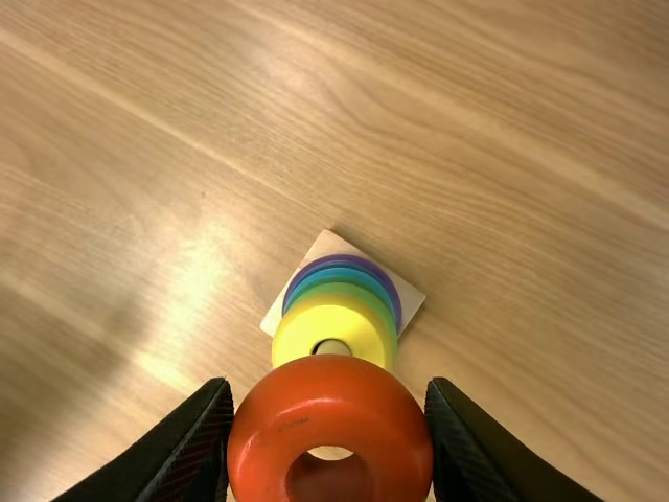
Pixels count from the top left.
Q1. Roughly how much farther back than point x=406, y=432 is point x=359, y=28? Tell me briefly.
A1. Point x=359, y=28 is 217 mm farther back.

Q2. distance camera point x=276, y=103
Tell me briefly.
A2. I'd estimate 300 mm.

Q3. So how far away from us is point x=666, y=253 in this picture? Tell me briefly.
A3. About 283 mm from the camera.

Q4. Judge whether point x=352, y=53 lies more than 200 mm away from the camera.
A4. yes

